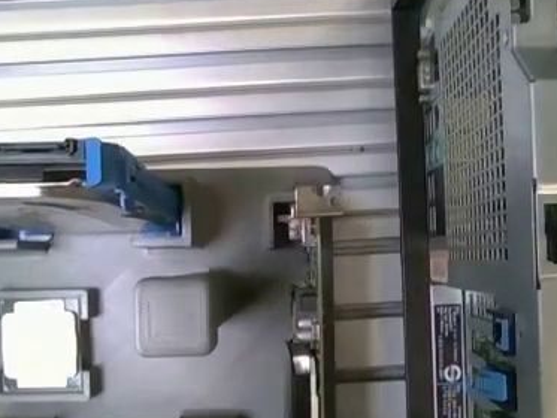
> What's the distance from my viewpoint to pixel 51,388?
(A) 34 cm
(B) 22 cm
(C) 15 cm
(A) 34 cm
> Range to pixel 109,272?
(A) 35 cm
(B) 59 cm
(A) 35 cm
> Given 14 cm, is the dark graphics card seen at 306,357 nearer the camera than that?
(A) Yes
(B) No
(B) No
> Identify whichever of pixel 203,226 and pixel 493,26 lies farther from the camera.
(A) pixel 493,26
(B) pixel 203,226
(B) pixel 203,226
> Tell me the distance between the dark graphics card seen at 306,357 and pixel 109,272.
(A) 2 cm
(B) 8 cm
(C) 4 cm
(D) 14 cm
(D) 14 cm
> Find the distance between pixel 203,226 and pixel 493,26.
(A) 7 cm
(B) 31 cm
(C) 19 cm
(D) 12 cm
(C) 19 cm
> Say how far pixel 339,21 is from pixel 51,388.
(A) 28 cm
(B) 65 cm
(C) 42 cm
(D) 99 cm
(A) 28 cm
